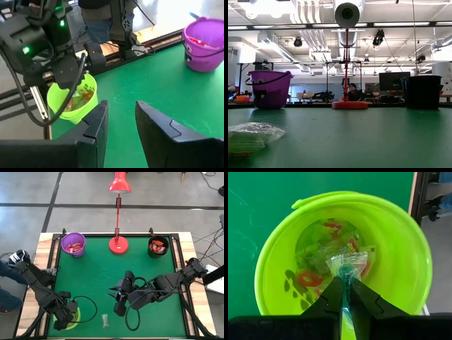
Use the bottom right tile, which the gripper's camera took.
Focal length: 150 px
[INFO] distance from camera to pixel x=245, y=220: 19.6 centimetres
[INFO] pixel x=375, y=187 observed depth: 22.0 centimetres
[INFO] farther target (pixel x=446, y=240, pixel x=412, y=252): pixel x=446, y=240
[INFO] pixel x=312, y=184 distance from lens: 20.1 centimetres
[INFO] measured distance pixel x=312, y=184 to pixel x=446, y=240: 139.1 centimetres
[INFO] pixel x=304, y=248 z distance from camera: 21.2 centimetres
